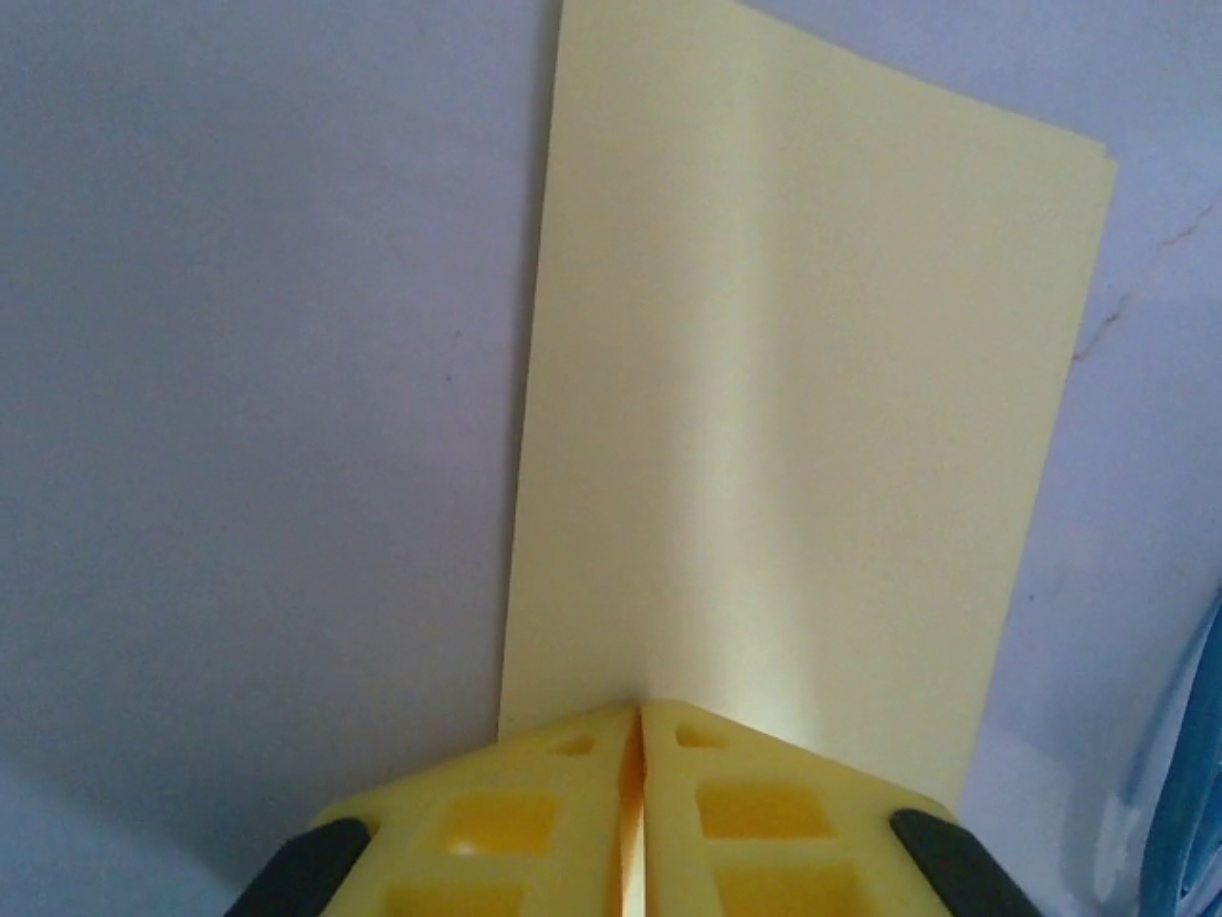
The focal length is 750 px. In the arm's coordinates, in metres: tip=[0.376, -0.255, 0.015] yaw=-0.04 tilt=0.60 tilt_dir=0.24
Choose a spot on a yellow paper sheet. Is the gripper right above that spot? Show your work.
Yellow paper sheet: at (816, 258)
Going straight down, the gripper lands at: (624, 737)
Offset right in the picture ≈ 0.027 m
Offset up in the picture ≈ 0.056 m
Picture right, in the arm's axes = (cos(yaw), sin(yaw)) = (cos(-0.04), sin(-0.04)) = (0.999, -0.040)
Picture up, in the arm's axes = (-sin(yaw), cos(yaw)) = (0.040, 0.999)
Move = offset right × picture right + offset up × picture up = 0.027 × (0.999, -0.040) + 0.056 × (0.040, 0.999) = (0.029, 0.055) m
Goal = tip + move = (0.376, -0.255) + (0.029, 0.055) = (0.405, -0.200) m
Length of the move = √(0.029² + 0.055²) = 0.062 m
Lined up (within 0.02 m)? 0.062 ≥ 0.02, so no
